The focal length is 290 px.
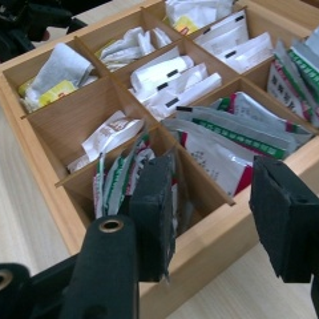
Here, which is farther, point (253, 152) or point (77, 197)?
point (77, 197)

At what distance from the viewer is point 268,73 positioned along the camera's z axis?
0.212 metres

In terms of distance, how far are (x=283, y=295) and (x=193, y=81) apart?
16.8cm

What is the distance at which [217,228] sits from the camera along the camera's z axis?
140 millimetres

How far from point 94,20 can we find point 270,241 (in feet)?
1.417

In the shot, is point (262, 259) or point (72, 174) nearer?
point (72, 174)

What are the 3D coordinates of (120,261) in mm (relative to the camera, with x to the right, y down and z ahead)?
(-8, 20, 59)

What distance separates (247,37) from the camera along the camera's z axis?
26.2 centimetres

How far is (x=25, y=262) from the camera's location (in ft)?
0.750

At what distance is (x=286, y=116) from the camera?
0.582ft

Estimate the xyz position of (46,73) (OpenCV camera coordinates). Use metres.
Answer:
(-0.095, -0.072, 0.253)

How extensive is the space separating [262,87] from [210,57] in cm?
4.6

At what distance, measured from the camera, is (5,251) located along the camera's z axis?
23.6 centimetres

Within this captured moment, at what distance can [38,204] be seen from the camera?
0.258 meters

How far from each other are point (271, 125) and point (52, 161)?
0.145 metres

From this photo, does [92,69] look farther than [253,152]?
Yes

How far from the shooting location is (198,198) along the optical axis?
181 mm
